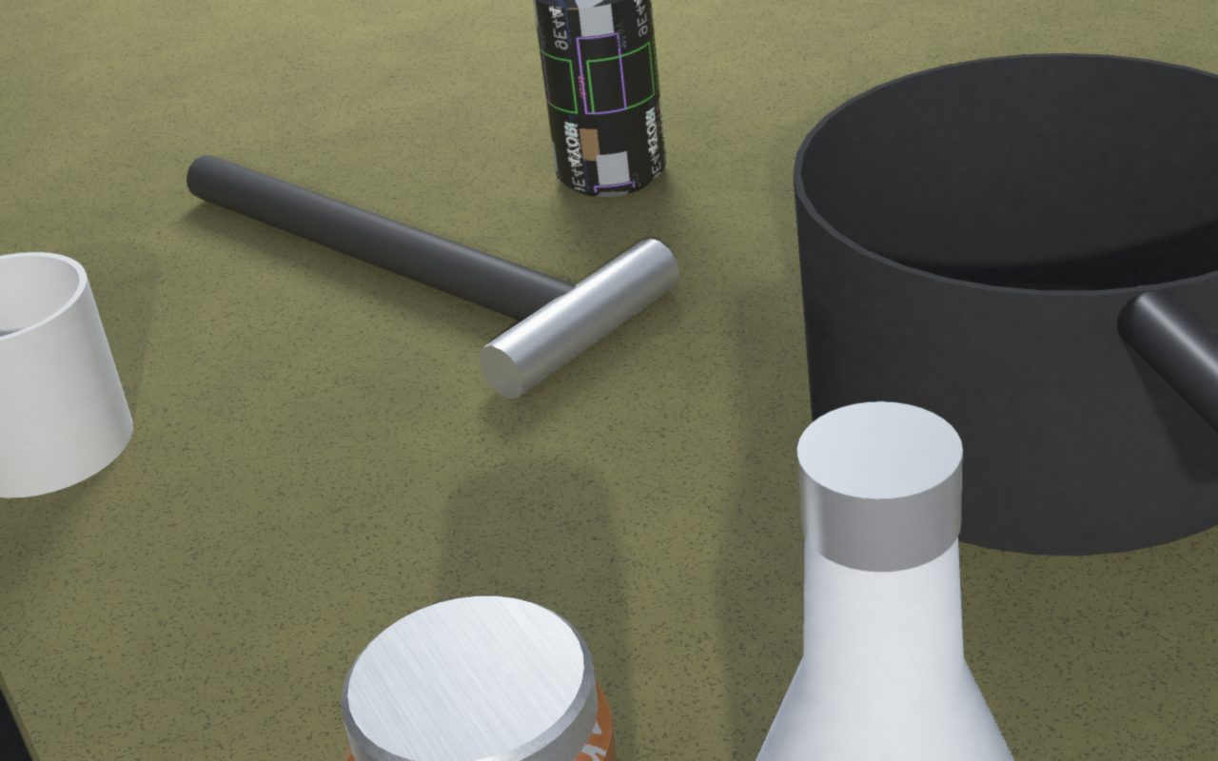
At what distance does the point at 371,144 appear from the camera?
99.2 cm

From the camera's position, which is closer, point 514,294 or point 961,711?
point 961,711

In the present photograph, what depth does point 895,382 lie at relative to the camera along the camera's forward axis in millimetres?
619

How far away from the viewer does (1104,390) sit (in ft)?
1.918

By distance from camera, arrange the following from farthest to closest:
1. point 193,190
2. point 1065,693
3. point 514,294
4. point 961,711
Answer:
point 193,190 → point 514,294 → point 1065,693 → point 961,711

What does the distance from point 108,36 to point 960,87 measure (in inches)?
27.06

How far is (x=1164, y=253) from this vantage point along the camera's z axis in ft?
2.446

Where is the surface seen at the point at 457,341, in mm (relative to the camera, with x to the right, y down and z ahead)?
(-72, -19, 800)

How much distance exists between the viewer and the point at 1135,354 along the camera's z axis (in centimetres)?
57.6

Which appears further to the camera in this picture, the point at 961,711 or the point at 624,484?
the point at 624,484

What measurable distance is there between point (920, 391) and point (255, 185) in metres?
0.435

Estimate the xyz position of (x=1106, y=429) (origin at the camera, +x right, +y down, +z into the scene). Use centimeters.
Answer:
(17.5, 1.7, 59.4)

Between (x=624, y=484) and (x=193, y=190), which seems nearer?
(x=624, y=484)

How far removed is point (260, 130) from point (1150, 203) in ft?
1.760

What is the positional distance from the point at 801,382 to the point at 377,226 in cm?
24.2

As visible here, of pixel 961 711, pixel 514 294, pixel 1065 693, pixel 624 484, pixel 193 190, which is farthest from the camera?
pixel 193 190

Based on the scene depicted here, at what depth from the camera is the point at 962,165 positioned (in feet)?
2.459

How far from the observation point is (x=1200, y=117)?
2.305 feet

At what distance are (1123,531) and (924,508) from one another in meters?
0.347

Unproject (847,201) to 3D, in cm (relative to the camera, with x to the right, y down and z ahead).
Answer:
(10.2, -7.7, 72.3)

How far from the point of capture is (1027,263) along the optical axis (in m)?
0.777

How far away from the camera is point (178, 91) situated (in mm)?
1088

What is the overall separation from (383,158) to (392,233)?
144 mm
